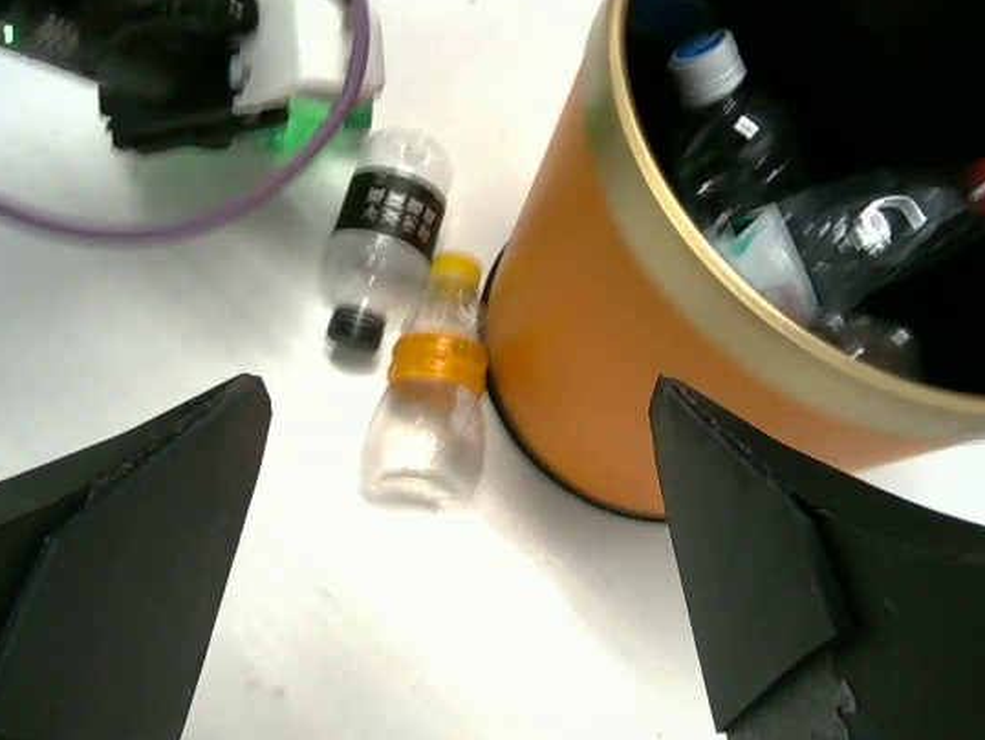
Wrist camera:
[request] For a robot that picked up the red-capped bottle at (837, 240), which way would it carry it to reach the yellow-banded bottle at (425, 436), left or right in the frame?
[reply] left
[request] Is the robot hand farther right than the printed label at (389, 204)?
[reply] yep
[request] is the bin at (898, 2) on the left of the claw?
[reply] nope
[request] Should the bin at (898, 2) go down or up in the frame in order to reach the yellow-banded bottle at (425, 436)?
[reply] down
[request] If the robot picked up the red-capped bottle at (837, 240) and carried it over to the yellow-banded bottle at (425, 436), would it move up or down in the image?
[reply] down
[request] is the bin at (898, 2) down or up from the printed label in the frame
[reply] up
